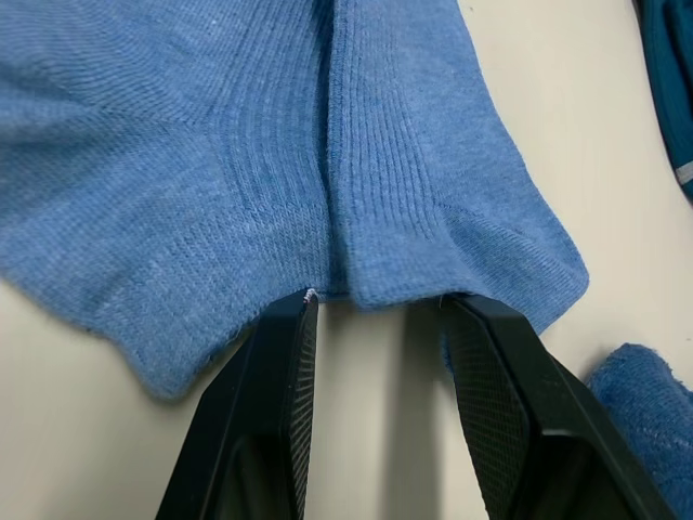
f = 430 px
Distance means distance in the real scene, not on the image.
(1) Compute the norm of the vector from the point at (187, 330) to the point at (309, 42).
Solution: roughly 83 mm
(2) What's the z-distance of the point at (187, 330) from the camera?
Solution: roughly 79 mm
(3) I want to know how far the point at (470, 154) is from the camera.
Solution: roughly 127 mm
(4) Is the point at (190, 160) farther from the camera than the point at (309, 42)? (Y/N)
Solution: N
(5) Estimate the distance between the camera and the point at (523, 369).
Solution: roughly 65 mm
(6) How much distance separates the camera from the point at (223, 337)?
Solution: roughly 81 mm
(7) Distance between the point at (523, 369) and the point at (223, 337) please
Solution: roughly 53 mm
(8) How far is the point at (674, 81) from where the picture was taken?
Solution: roughly 221 mm
